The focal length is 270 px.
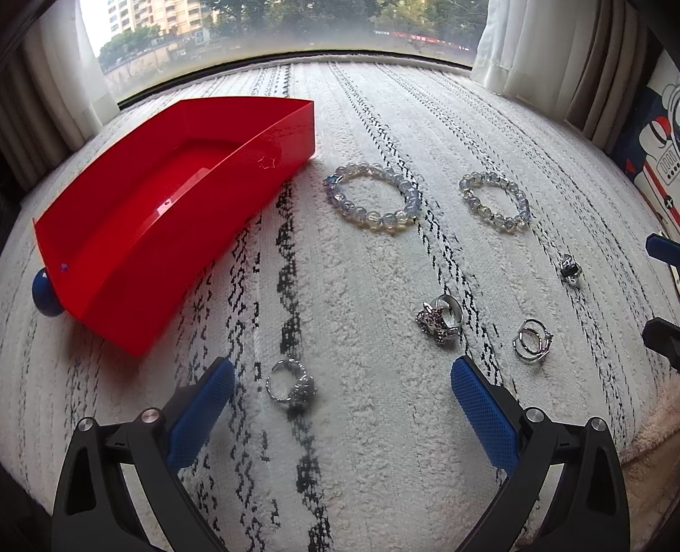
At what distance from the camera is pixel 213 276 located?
14.6 centimetres

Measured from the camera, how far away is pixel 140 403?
10.0cm

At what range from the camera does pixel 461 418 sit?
0.342ft

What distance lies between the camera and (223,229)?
0.481 ft

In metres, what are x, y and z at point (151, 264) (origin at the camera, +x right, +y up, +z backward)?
(-0.088, 0.006, -0.103)

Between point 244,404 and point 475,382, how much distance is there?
0.099 m

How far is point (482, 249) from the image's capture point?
0.529 feet

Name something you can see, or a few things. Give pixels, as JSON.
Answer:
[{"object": "ring", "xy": [292, 386]}]

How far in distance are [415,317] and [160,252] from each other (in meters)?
0.130

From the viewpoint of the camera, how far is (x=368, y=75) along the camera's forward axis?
0.396 meters

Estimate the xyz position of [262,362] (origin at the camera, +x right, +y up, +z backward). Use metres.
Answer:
(-0.037, -0.041, -0.119)

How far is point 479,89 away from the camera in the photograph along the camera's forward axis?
1.402ft

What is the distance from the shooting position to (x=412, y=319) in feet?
0.436

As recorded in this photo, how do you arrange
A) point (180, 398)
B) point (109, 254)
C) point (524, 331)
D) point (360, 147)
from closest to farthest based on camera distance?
point (180, 398) → point (524, 331) → point (109, 254) → point (360, 147)

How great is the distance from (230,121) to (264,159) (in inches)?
4.35

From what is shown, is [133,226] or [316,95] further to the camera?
[316,95]

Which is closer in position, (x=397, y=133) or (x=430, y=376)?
(x=430, y=376)

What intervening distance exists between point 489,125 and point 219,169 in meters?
0.365
